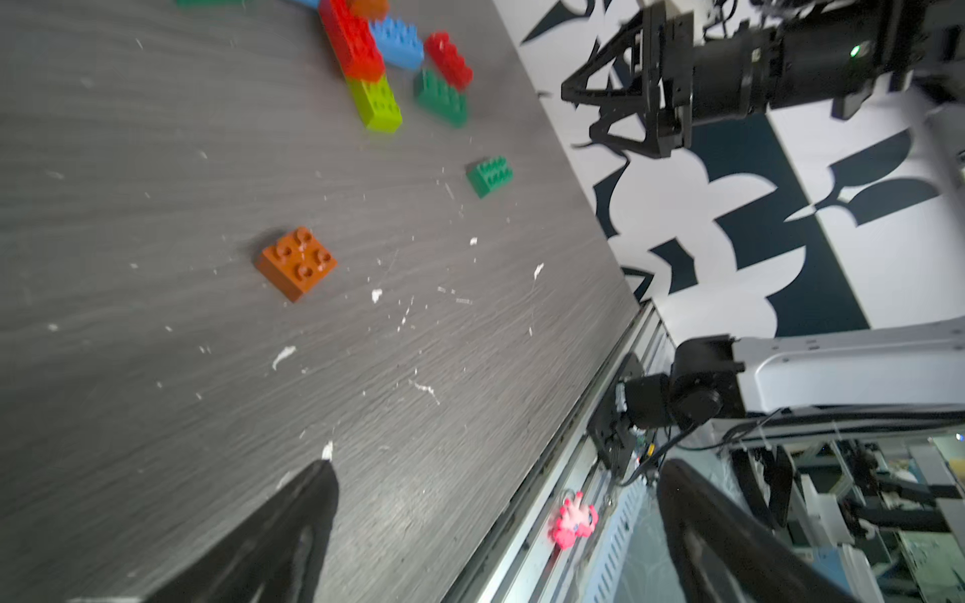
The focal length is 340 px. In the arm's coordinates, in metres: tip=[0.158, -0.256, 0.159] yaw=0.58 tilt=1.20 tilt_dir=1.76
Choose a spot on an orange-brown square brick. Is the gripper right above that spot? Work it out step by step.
Orange-brown square brick: pixel (296, 262)
Going straight down, the gripper lands at: (305, 498)
Gap right in the picture ≈ -0.046 m
Gap up in the picture ≈ 0.115 m
Picture right, in the arm's axes = (cos(yaw), sin(yaw)) = (cos(0.58), sin(0.58)) = (0.836, 0.548)
Picture up, in the arm's axes = (-sin(yaw), cos(yaw)) = (-0.548, 0.836)
Move = gap right × picture right + gap up × picture up = -0.046 × (0.836, 0.548) + 0.115 × (-0.548, 0.836) = (-0.101, 0.071) m
Goal = tip + move = (0.158, -0.256) + (-0.101, 0.071) = (0.057, -0.185) m
Distance to move = √((-0.101)² + 0.071²) = 0.123 m
Lined up (within 0.02 m)? 0.123 ≥ 0.02, so no
